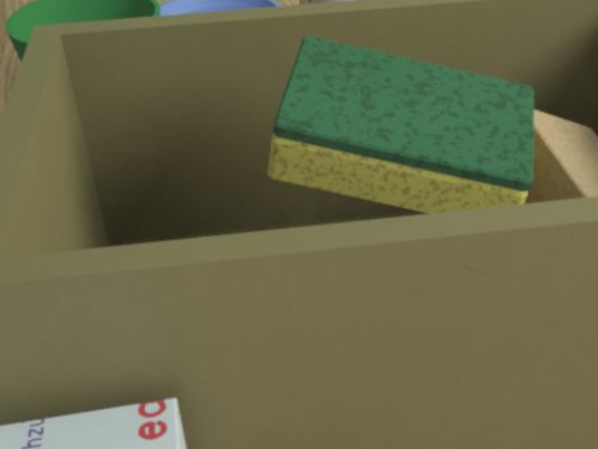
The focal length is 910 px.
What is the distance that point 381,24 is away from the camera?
0.43 m

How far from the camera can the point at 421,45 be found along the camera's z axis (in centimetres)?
44.3

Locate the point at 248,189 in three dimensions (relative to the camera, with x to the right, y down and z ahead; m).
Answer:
(-0.026, -0.018, 0.480)

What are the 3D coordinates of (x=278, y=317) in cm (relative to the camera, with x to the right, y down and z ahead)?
(-0.7, 3.0, 28.8)

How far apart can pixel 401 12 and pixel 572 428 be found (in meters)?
0.21

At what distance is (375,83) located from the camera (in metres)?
0.36

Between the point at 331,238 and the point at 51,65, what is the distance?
18.1cm

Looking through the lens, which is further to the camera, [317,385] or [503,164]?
[503,164]

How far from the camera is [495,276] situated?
287 millimetres

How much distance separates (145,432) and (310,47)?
0.17 meters

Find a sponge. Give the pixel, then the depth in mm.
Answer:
[402,131], 342 mm

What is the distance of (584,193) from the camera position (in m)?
0.36

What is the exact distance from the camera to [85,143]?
457 mm

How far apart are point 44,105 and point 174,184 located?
0.362ft

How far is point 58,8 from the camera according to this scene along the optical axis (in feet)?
1.93

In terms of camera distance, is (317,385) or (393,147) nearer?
(317,385)

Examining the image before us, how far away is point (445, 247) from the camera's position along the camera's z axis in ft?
0.92
